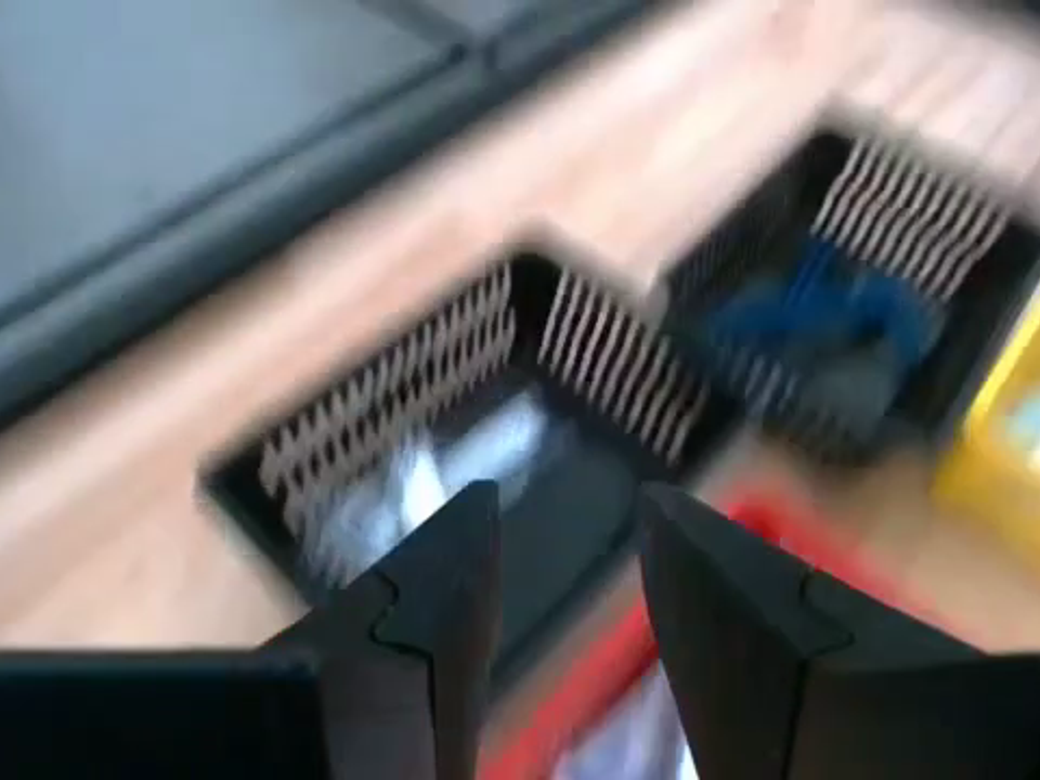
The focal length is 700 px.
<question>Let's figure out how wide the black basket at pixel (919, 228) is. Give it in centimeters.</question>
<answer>11.3</answer>
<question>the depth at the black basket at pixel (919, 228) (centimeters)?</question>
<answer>32.9</answer>
